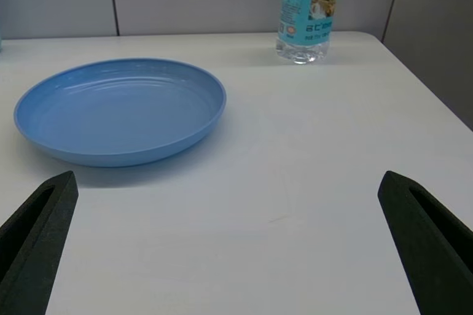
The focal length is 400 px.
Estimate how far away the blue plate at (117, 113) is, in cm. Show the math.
True span ≈ 19.3 cm
Opposite edges: (15, 121), (224, 104)
Span in the image = √((224 − 15)² + (121 − 104)²) = 210 px
Distance from the camera = focal length × true span ÷ span in the image = 400 × 19.3 ÷ 210 = 36.8 cm
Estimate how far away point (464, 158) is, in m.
0.33
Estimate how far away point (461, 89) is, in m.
0.66
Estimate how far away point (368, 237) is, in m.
0.26
